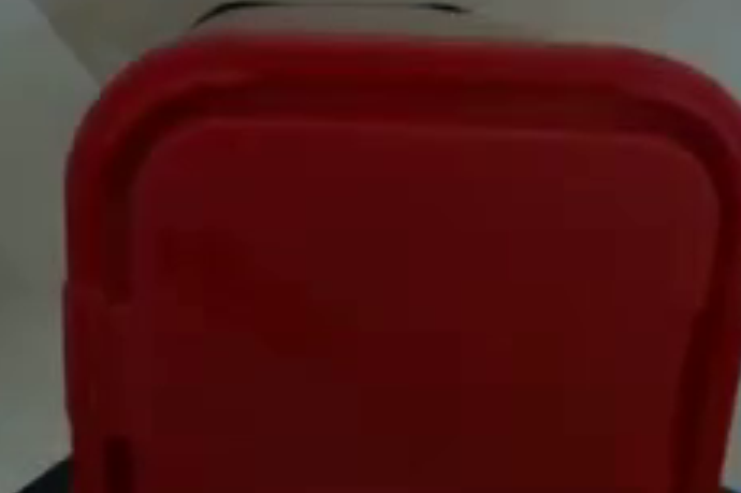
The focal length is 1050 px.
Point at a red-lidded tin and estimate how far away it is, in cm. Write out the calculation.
Position in the image: (417, 423)
Edge pixels: (76, 439), (724, 453)
Size in the image = sqrt((724 - 76)**2 + (453 - 439)**2) = 648 px
Physical size ~ 4.7 cm
Depth = focal length * physical size / size in the image = 1050 * 4.7 / 648 = 7.6 cm
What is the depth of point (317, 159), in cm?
6.8
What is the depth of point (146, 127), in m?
0.068
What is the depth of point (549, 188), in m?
0.068
